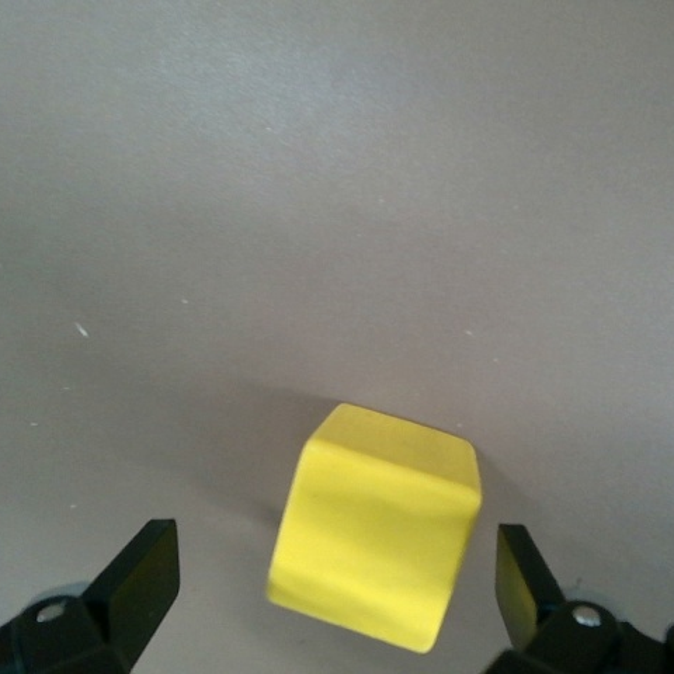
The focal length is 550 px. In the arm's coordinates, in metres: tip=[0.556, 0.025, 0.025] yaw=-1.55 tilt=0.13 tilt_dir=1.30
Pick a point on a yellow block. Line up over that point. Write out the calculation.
Yellow block: at (375, 541)
Where the gripper would land: (342, 536)
Gap right in the image ≈ 0.012 m
Gap up in the image ≈ 0.009 m
Image right, in the arm's axes = (cos(yaw), sin(yaw)) = (cos(-1.55), sin(-1.55)) = (0.021, -1.000)
Image up, in the arm's axes = (-sin(yaw), cos(yaw)) = (1.000, 0.021)
Move = gap right · image right + gap up · image up = 0.012 · (0.021, -1.000) + 0.009 · (1.000, 0.021) = (0.009, -0.012) m
Goal = tip + move = (0.556, 0.025) + (0.009, -0.012) = (0.565, 0.013) m
Distance to move = √(0.009² + (-0.012)²) = 0.015 m
Lined up before moving (within 0.02 m)? 0.015 < 0.02, so yes
